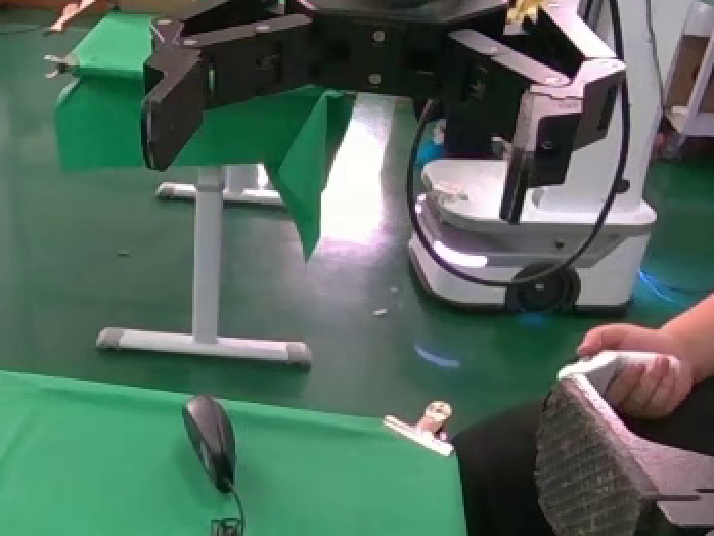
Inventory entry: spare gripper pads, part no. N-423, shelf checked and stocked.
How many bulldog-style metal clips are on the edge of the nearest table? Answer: Just one
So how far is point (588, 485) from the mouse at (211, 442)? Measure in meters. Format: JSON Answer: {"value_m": 0.678}
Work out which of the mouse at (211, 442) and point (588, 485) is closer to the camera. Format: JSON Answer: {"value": "point (588, 485)"}
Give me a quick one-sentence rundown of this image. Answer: A black gripper hangs over a workspace with green-covered tables, a white wheeled robot base on a green floor, and a person's hand holding a device at the right.
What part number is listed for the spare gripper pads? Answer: The spare gripper pads are listed as part number N-423.
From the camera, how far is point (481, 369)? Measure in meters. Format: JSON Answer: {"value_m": 2.287}
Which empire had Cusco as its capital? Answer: The Inca Empire
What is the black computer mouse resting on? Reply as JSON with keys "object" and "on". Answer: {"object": "black computer mouse", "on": "green cloth-covered table"}
